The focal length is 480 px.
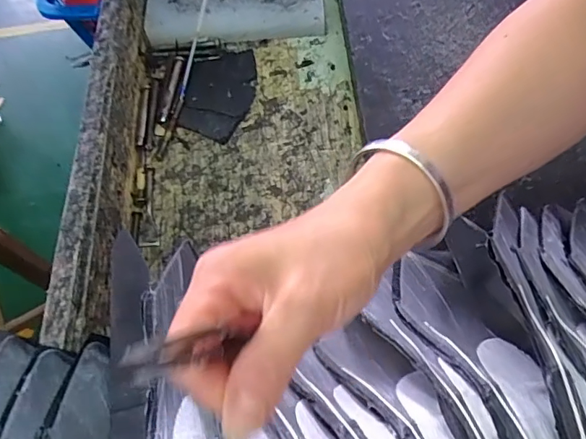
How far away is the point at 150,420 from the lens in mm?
250

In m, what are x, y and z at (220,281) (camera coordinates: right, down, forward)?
(-0.027, 0.023, 0.182)

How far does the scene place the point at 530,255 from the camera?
0.324 meters

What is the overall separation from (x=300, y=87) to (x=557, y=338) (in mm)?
347

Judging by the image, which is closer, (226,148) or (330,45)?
(226,148)

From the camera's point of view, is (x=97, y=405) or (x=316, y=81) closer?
(x=97, y=405)

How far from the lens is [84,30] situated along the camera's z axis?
1081 mm

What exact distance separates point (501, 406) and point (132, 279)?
0.227m

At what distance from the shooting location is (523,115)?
0.252 m

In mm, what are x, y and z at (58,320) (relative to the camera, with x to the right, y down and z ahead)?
(-160, 69, 331)

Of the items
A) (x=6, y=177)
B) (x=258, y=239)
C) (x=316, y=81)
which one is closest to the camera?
(x=258, y=239)

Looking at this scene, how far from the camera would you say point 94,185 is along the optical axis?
1.281ft

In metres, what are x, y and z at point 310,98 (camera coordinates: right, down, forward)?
(0.018, -0.127, 0.507)

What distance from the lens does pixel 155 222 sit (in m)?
0.455

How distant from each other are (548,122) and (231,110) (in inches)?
12.68

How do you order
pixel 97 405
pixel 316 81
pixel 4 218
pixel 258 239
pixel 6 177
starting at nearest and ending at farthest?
pixel 258 239, pixel 97 405, pixel 316 81, pixel 4 218, pixel 6 177

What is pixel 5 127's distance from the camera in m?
1.639

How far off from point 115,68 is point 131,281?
0.820 feet

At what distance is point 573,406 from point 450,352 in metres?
0.074

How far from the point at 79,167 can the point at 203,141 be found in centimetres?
13.1

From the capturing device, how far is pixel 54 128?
161.8 centimetres

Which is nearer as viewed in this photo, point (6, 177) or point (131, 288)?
point (131, 288)

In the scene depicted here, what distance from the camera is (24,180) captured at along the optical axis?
61.37 inches
